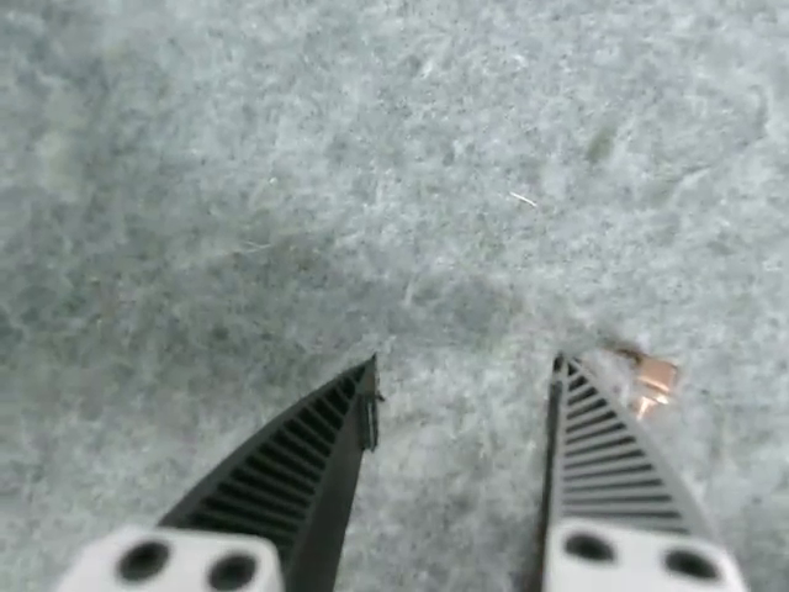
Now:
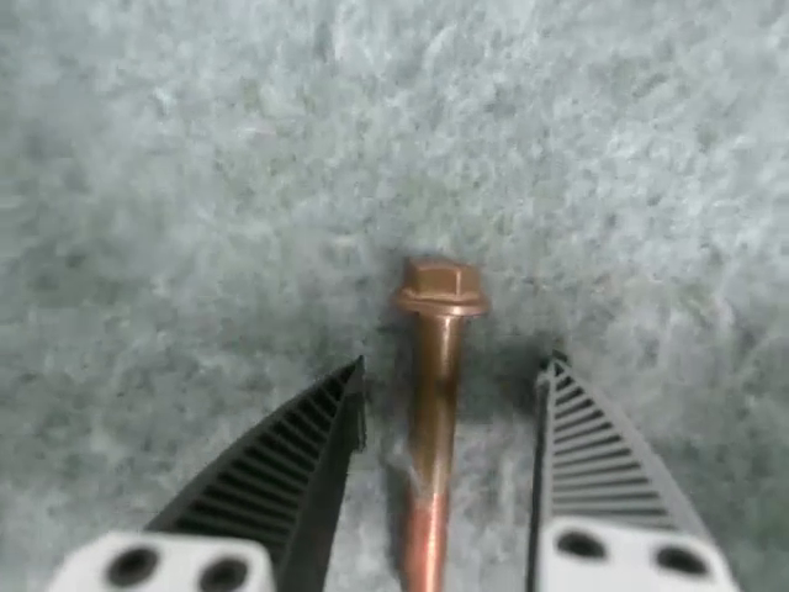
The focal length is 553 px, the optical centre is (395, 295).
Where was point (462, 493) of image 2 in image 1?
hidden
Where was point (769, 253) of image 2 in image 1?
out of view
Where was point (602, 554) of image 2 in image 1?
on the gripper
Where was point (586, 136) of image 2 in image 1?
[777, 292]
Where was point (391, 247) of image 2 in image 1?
[602, 328]
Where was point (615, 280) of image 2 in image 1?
[772, 413]
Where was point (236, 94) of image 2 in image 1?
[511, 166]
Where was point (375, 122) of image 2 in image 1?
[617, 225]
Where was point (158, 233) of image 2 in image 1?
[414, 254]
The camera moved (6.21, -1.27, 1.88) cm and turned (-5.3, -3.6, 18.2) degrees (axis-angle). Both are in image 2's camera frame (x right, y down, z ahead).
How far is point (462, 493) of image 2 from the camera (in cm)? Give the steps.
Same point in image 1: hidden, so can't triangulate
Depth by eye ≈ 12.2 cm
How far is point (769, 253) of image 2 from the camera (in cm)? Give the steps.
Same point in image 1: out of view, so can't triangulate
Depth by eye ≈ 11.8 cm
